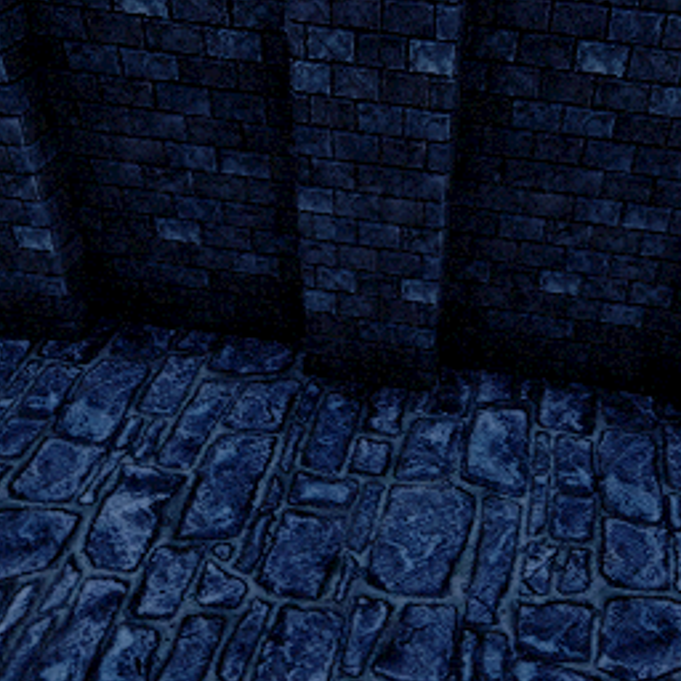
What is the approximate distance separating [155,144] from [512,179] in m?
2.45

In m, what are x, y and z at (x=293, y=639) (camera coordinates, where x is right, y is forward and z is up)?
(-0.26, 4.67, -1.70)

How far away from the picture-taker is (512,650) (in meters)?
4.55

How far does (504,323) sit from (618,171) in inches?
54.3

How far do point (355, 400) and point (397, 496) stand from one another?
1.08 metres

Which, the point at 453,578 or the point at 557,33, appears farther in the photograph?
the point at 557,33

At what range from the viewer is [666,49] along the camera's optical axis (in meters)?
5.33

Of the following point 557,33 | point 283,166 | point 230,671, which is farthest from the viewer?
point 283,166

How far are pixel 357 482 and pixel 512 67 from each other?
109 inches

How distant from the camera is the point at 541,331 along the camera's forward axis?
652cm

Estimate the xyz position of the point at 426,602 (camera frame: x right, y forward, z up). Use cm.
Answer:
(52, 487, -157)

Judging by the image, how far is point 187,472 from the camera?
19.3 ft

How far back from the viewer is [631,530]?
17.5 ft

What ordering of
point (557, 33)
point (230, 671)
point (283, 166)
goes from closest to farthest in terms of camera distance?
1. point (230, 671)
2. point (557, 33)
3. point (283, 166)

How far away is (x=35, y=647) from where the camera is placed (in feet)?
15.4

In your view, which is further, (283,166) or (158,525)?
(283,166)

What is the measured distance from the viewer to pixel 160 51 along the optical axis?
242 inches

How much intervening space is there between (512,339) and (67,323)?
340 cm

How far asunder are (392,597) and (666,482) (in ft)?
7.28

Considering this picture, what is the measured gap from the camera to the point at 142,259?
7.04 m

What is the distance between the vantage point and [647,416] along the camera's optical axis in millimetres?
6332

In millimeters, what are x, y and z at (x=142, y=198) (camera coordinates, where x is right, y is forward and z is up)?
(-1363, 6757, 928)

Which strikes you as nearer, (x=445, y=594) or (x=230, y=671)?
(x=230, y=671)
